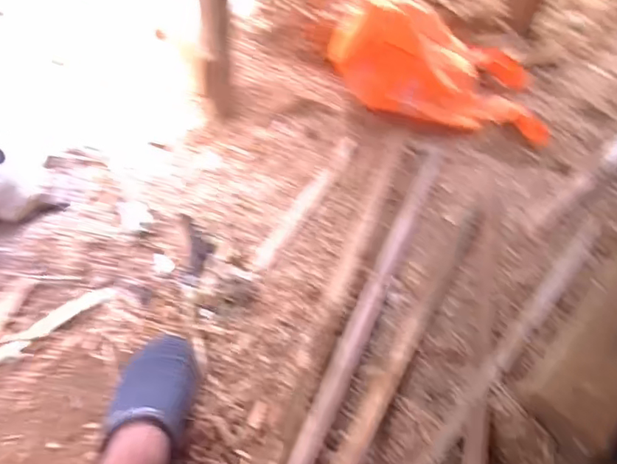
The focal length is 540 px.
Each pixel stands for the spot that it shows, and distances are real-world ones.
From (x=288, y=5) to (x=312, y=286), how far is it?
67.6cm

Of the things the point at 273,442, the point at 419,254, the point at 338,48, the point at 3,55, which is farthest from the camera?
the point at 3,55

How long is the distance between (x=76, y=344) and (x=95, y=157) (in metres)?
0.453

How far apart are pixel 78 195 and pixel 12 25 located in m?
1.405

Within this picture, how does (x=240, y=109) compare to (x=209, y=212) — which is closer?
(x=209, y=212)

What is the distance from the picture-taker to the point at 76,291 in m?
0.860

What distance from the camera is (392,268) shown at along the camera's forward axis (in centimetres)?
91.6

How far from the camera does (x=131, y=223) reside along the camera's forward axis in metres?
0.958

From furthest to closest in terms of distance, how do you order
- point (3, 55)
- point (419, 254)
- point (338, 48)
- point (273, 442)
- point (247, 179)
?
point (3, 55) > point (338, 48) > point (247, 179) > point (419, 254) > point (273, 442)

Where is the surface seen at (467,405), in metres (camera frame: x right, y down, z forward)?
(0.228, 0.248, 0.762)

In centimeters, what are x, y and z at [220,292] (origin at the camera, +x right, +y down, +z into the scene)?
(-14.2, 9.7, 86.8)

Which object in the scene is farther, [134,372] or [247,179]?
[247,179]

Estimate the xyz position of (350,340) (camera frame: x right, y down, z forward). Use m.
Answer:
(0.064, 0.165, 0.816)

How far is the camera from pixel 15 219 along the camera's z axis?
3.150 feet

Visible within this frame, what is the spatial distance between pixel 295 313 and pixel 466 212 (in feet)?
1.304

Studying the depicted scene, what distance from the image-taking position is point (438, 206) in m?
1.034

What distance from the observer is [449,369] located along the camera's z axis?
0.807 meters

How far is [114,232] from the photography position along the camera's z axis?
94.5 cm

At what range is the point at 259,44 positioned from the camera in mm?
1200

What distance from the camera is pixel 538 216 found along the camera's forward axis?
1029 millimetres

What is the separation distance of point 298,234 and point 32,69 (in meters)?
1.292

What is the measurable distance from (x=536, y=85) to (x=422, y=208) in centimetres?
57.1

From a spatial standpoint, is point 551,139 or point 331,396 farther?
point 551,139
